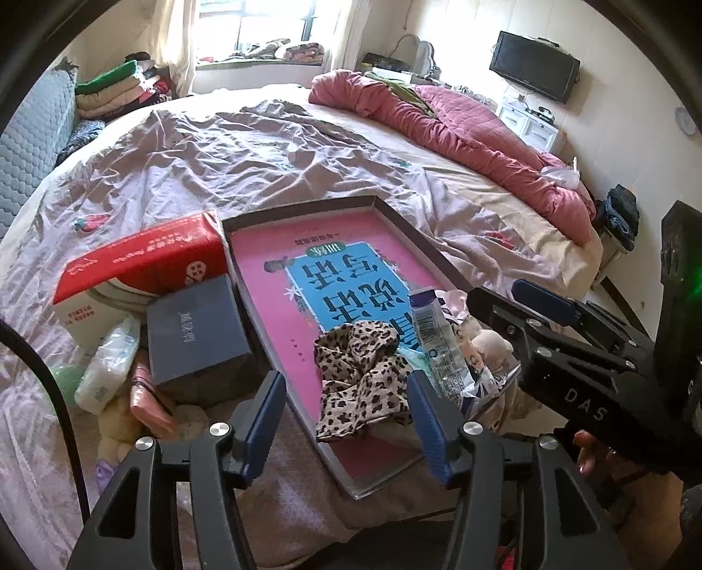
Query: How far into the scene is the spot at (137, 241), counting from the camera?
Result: About 0.18 meters.
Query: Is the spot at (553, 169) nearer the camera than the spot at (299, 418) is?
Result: No.
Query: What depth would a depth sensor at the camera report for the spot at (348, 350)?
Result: About 0.21 meters.
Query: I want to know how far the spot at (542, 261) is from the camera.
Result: About 0.39 meters.
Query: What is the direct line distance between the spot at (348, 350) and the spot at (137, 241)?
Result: About 0.21 meters.
